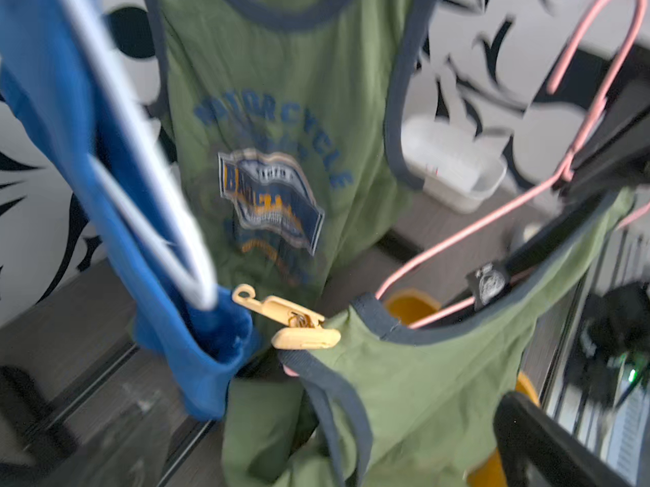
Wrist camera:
distance camera the point at x=133, y=480
86 millimetres
depth from camera for the tan clothespin @ x=287, y=319
236 millimetres
How far is the point at x=394, y=22 from where the picture was taken?
256 millimetres
Tell me if the point at x=519, y=71 is farther away than the point at x=191, y=179. (Y/N)
Y
Guess how far the point at x=378, y=334 is from the lens.
244 millimetres
please estimate depth for the point at x=285, y=225
470 millimetres
Quick check: how far is the point at x=191, y=179 from the tan clothespin @ x=287, y=319?
286 millimetres
what's the real distance the point at x=133, y=480 to the point at x=519, y=71
850 millimetres
